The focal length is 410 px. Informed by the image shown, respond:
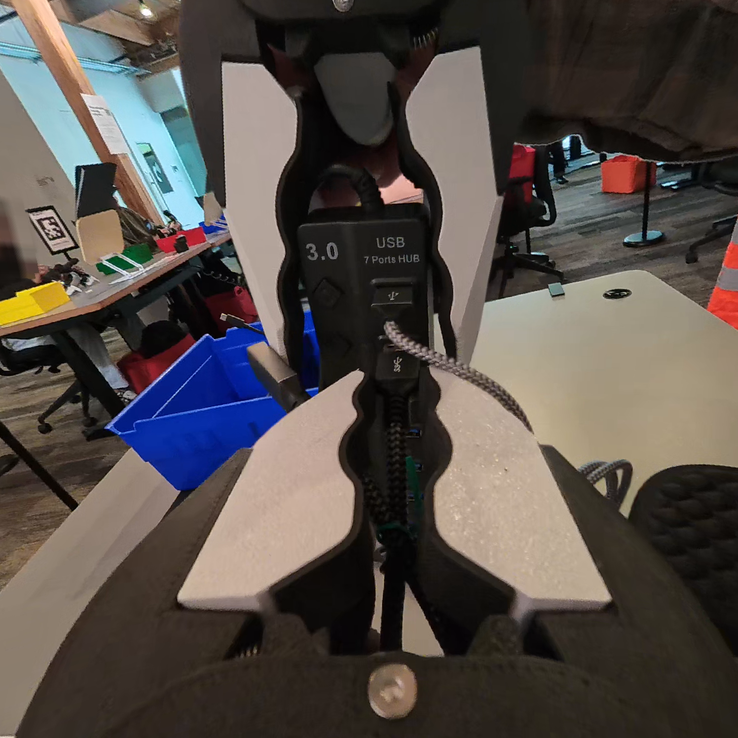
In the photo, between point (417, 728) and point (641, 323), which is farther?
point (641, 323)

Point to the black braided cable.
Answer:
(391, 447)

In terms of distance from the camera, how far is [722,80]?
0.665 feet

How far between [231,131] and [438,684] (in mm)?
154

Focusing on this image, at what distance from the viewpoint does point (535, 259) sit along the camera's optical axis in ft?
9.045

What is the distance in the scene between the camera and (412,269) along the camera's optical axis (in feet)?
0.473

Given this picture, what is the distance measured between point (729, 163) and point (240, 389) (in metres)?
2.712

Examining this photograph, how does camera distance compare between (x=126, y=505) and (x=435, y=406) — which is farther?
(x=126, y=505)

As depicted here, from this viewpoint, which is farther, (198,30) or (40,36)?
(40,36)

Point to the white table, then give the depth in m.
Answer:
(647, 373), 0.396 m

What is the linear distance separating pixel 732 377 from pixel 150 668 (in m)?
0.476

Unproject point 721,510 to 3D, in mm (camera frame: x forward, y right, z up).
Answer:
(233, 221, -89)

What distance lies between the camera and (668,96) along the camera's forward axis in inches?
8.32

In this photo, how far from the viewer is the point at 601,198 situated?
4.027 m

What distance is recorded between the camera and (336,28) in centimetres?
13.1

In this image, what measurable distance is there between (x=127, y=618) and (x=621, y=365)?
476mm

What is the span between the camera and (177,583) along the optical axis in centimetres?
6.4

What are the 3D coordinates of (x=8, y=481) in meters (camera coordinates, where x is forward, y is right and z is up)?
(2.325, -1.956, -0.638)

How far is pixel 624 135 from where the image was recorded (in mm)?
242
